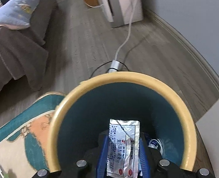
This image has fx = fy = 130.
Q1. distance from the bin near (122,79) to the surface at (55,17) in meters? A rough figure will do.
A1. Best guess: 1.66 metres.

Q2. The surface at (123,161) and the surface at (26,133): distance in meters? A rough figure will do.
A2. About 0.29 metres, straight-line.

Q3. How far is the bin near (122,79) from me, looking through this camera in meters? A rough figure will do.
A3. 0.25 metres, roughly.

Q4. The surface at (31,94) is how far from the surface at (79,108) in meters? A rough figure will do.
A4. 0.62 metres or so.

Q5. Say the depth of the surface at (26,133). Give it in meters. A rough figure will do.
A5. Its depth is about 0.27 metres.

